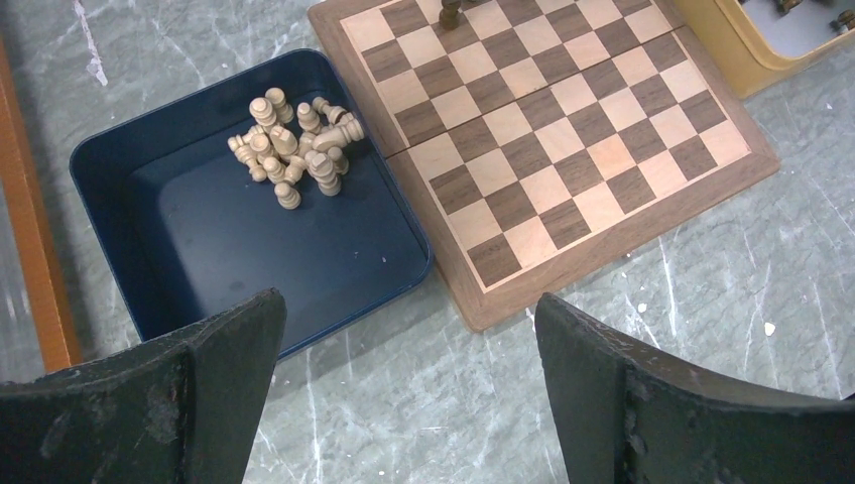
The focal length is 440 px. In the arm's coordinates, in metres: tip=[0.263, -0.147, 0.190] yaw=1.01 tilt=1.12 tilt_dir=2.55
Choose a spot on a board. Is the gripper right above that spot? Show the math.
Board: pixel (562, 123)
Going straight down, the gripper lands at: (400, 323)
Error right in the image ~ 0.123 m
Error up in the image ~ 0.155 m
Image right, in the arm's axes = (cos(yaw), sin(yaw)) = (cos(1.01), sin(1.01)) = (0.532, 0.847)
Image up, in the arm's axes = (-sin(yaw), cos(yaw)) = (-0.847, 0.532)
Move = error right * image right + error up * image up = 0.123 * (0.532, 0.847) + 0.155 * (-0.847, 0.532) = (-0.066, 0.187) m
Target = tip + move = (0.263, -0.147) + (-0.066, 0.187) = (0.197, 0.040) m
Length of the move = sqrt((-0.066)**2 + 0.187**2) = 0.198 m
Lined up (within 0.02 m)? 0.198 >= 0.02, so no
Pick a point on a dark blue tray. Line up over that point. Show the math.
Dark blue tray: pixel (200, 237)
Going straight down, the gripper lands at: (400, 323)
Error right in the image ~ -0.153 m
Error up in the image ~ 0.061 m
Image right, in the arm's axes = (cos(yaw), sin(yaw)) = (cos(1.01), sin(1.01)) = (0.532, 0.847)
Image up, in the arm's axes = (-sin(yaw), cos(yaw)) = (-0.847, 0.532)
Move = error right * image right + error up * image up = -0.153 * (0.532, 0.847) + 0.061 * (-0.847, 0.532) = (-0.133, -0.097) m
Target = tip + move = (0.263, -0.147) + (-0.133, -0.097) = (0.130, -0.244) m
Length of the move = sqrt((-0.133)**2 + (-0.097)**2) = 0.165 m
Lined up already (within 0.02 m)? 0.165 >= 0.02, so no
